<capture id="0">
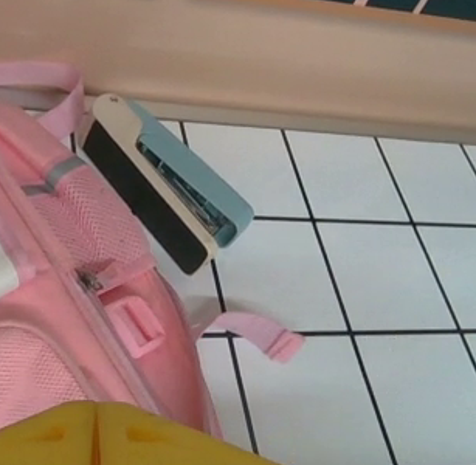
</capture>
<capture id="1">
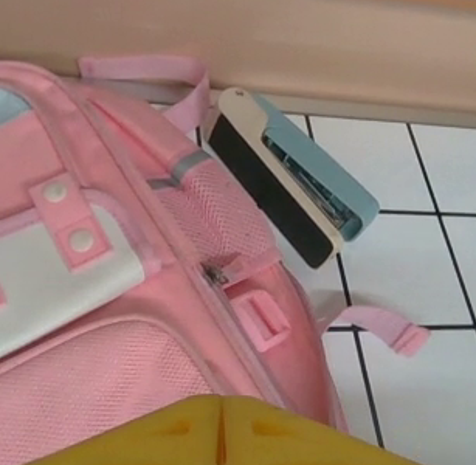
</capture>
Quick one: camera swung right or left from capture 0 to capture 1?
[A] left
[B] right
A
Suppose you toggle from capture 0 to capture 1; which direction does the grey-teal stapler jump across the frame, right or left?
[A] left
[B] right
B
